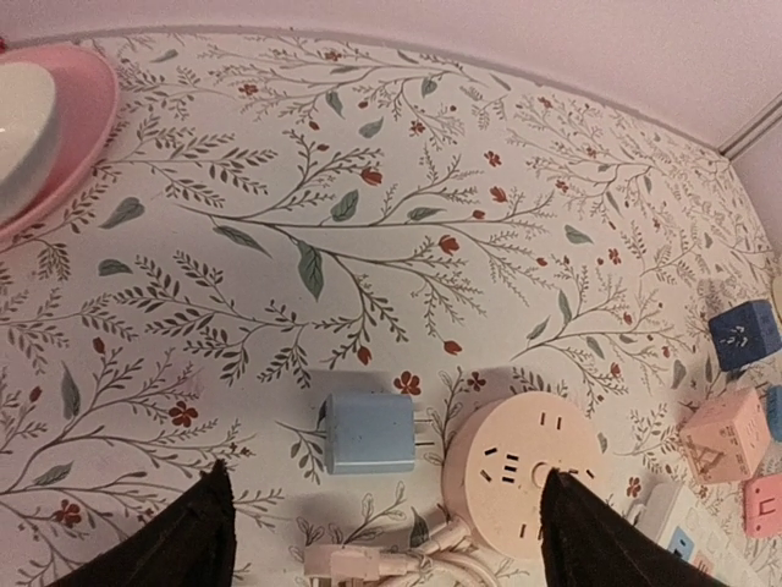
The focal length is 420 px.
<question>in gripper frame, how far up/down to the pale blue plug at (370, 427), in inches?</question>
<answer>2.4 down</answer>
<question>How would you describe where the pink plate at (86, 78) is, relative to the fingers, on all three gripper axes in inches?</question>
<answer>9.1 to the left, 5.1 up, 8.5 forward</answer>
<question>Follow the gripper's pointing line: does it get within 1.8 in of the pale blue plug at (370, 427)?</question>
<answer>no</answer>
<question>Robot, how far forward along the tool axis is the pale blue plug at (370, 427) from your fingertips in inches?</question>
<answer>3.4</answer>
